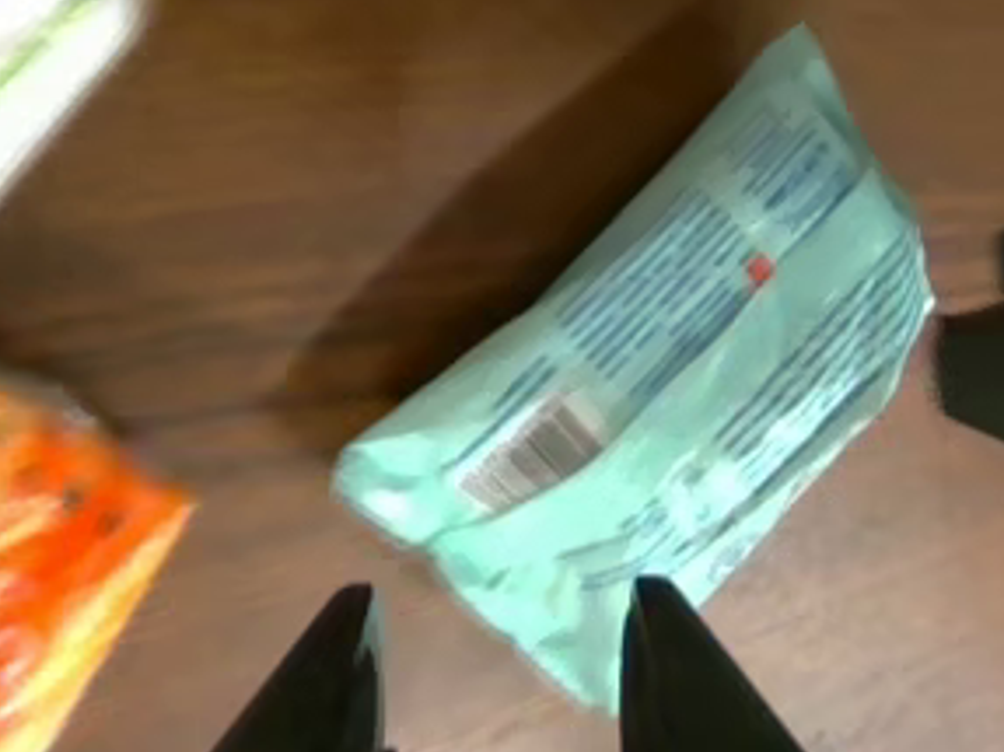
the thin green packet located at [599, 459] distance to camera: 0.212 metres.
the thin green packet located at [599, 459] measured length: 0.122 metres.
